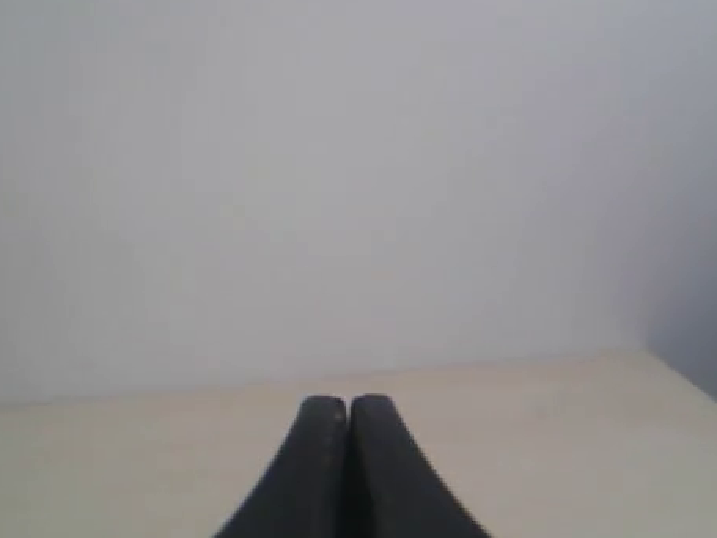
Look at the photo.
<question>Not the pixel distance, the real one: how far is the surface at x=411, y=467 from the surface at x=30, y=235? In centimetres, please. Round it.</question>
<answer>About 61 cm.</answer>
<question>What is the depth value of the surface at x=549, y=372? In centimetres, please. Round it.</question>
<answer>About 74 cm.</answer>
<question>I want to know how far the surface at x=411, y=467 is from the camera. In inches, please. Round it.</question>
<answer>About 4 in.</answer>
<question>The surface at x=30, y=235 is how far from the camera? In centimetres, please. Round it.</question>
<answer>About 63 cm.</answer>
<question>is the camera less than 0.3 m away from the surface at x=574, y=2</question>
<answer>No.</answer>
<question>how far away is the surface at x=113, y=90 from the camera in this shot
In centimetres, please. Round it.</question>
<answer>About 60 cm.</answer>
